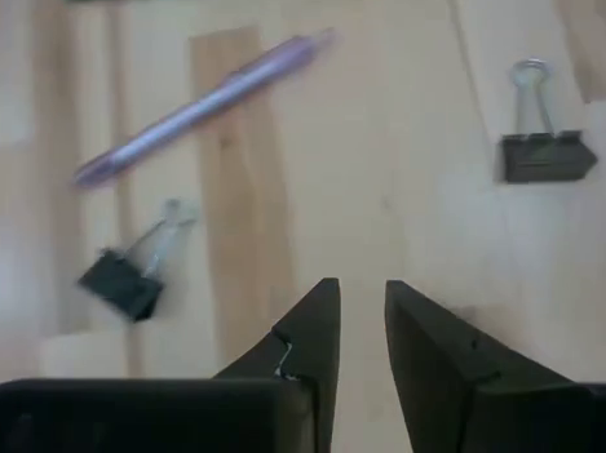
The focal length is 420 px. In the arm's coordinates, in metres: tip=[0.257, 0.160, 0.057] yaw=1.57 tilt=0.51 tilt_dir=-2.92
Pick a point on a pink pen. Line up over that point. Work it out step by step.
Pink pen: pixel (199, 105)
Spot straight below the gripper: (368, 287)
Gap right in the picture ≈ -0.080 m
Gap up in the picture ≈ 0.088 m
Picture right, in the arm's axes = (cos(yaw), sin(yaw)) = (cos(1.57), sin(1.57)) = (0.001, 1.000)
Picture up, in the arm's axes = (-sin(yaw), cos(yaw)) = (-1.000, 0.001)
Move = gap right × picture right + gap up × picture up = -0.080 × (0.001, 1.000) + 0.088 × (-1.000, 0.001) = (-0.088, -0.080) m
Target = tip + move = (0.257, 0.160) + (-0.088, -0.080) = (0.169, 0.080) m
Length of the move = √((-0.088)² + (-0.080)²) = 0.119 m
Lined up already (within 0.02 m)? 0.119 ≥ 0.02, so no
